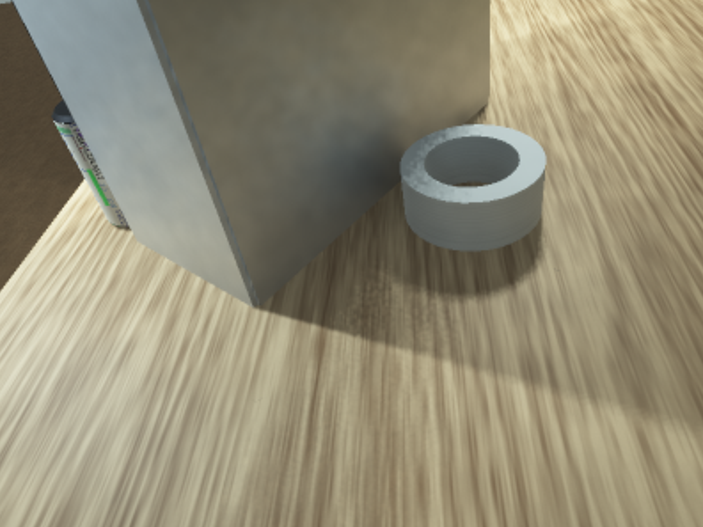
From the camera's point of view, is pixel (450, 132) or pixel (366, 373) farther away? -> pixel (450, 132)
In the actual world, pixel (176, 323) is how far from pixel (450, 132) in cm? Number only. -> 28.3
distance from camera to pixel (54, 70) in cm? Number only. -> 40.6
please estimate depth for pixel (327, 48)
Measure in cm. Number only. -> 39.8
delta depth pixel (556, 162) vs pixel (176, 323) in cm? Number only. -> 8.2
If I'm looking through this camera, how far away is pixel (187, 32) in cm? Number only. -> 30.7
